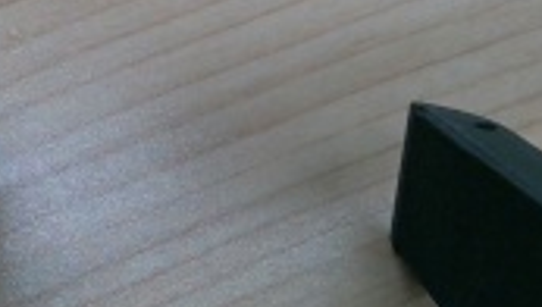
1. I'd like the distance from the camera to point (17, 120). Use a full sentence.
The picture puts point (17, 120) at a depth of 4.3 inches.
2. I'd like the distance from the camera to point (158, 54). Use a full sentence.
The picture puts point (158, 54) at a depth of 4.8 inches.
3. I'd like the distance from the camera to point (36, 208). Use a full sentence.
The picture puts point (36, 208) at a depth of 4.1 inches.
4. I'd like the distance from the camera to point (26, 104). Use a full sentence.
The picture puts point (26, 104) at a depth of 4.4 inches.
